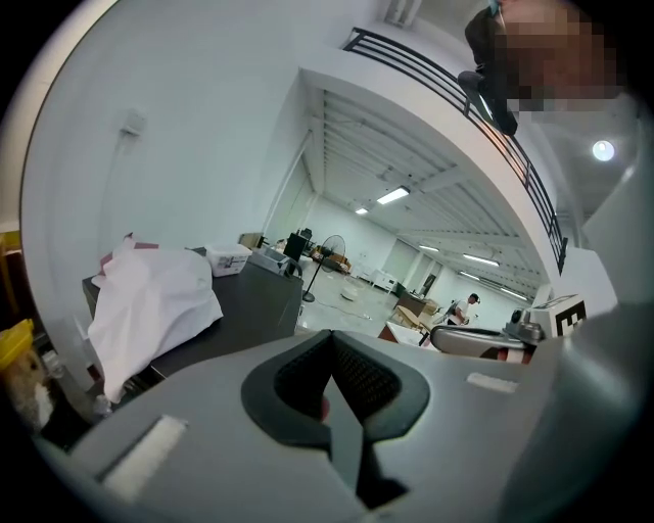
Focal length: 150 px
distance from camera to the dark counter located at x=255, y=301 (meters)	0.44
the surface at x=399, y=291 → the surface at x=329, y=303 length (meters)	3.12
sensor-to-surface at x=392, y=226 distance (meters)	5.15
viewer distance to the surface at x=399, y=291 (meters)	5.15
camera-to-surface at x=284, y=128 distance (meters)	1.28
